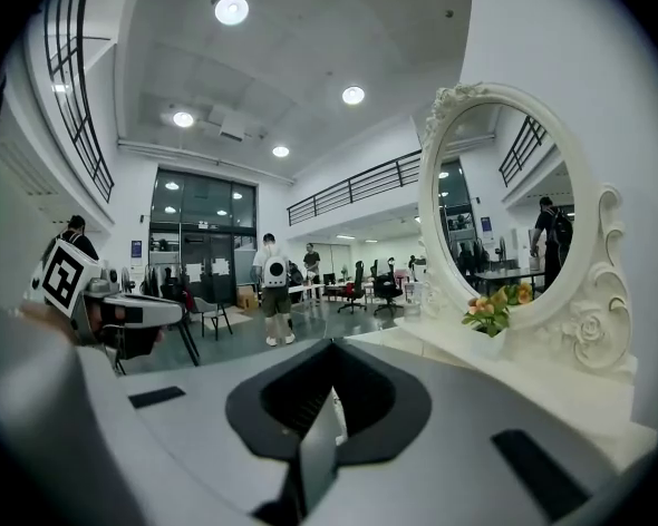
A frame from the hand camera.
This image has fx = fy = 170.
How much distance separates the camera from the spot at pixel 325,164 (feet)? 16.9 ft
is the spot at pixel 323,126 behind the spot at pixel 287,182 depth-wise no
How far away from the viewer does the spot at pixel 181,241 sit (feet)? 12.7 ft
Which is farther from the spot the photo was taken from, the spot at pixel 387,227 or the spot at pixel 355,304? the spot at pixel 387,227
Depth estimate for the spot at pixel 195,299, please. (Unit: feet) 8.1 ft
